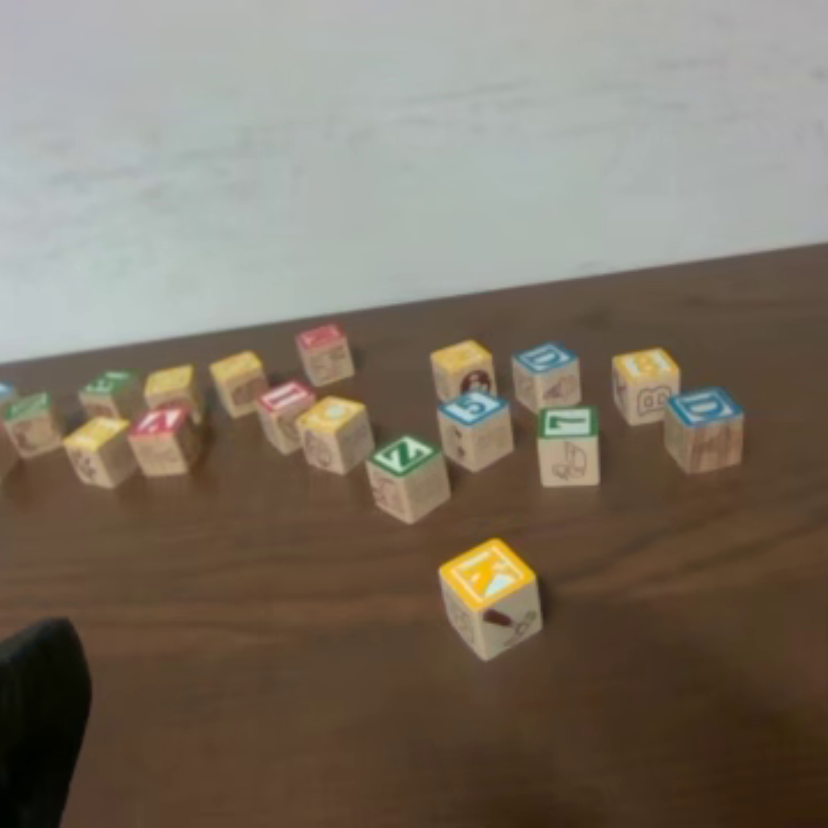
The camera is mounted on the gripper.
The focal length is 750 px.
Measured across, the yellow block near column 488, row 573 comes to 2.9 centimetres.
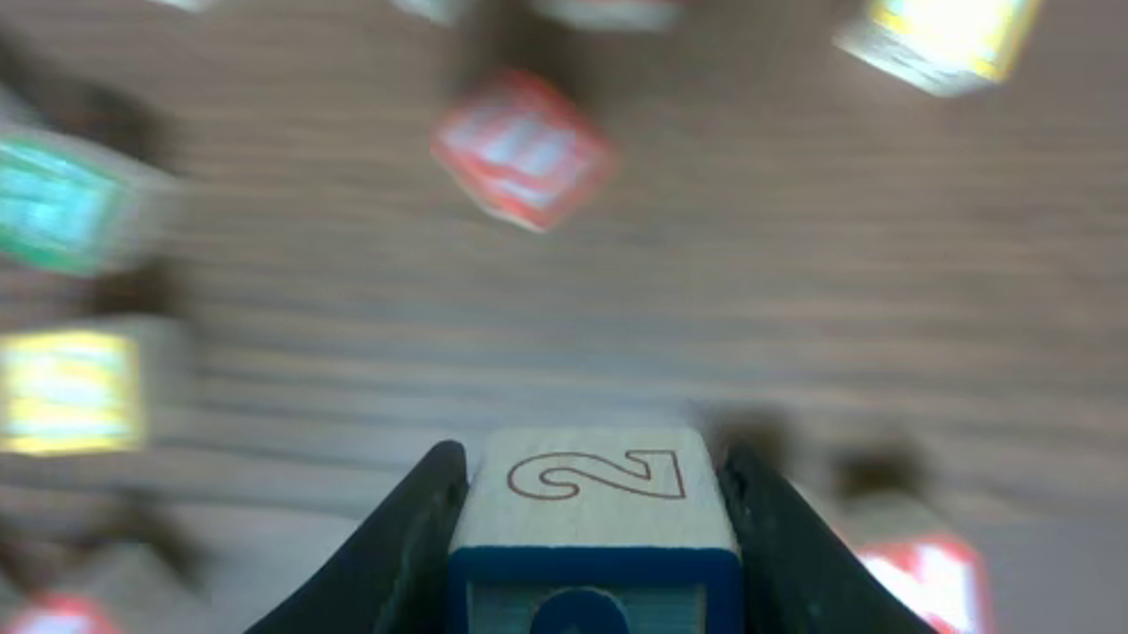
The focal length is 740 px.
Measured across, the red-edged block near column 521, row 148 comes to 3.5 centimetres.
